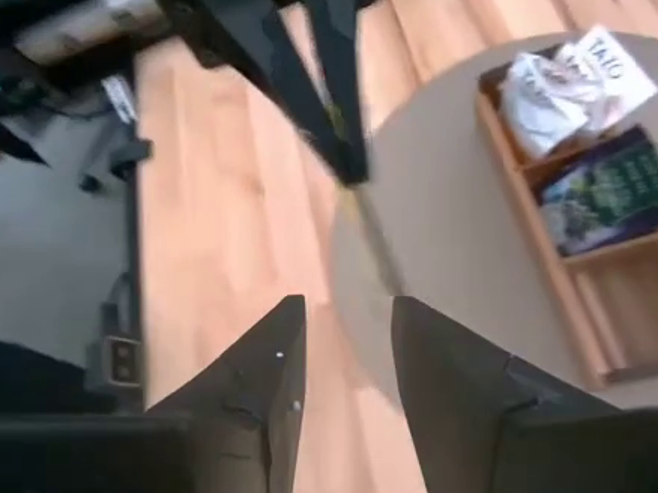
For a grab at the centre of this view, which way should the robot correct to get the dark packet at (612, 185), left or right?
Right
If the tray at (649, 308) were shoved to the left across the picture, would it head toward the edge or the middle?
The middle
